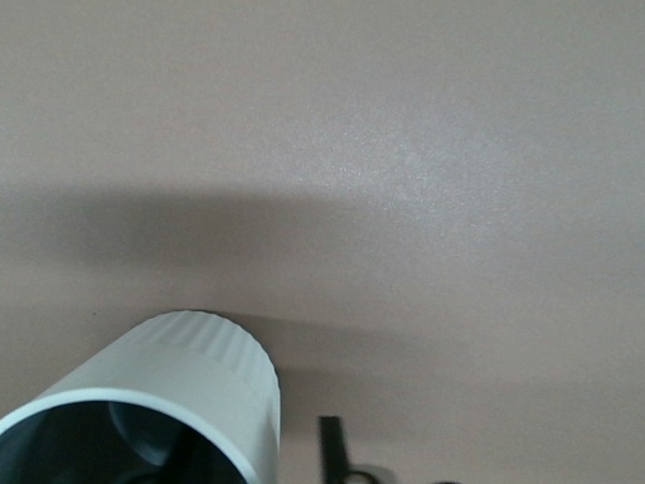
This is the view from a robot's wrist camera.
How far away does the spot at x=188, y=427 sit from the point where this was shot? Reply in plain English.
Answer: Looks like 6 in.
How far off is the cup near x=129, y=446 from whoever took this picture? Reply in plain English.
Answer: It's roughly 8 in from the lens.
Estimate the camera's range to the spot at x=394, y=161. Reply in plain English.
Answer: Estimated at 8 in.
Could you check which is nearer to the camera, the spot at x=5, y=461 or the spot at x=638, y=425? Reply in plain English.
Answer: The spot at x=5, y=461 is closest.
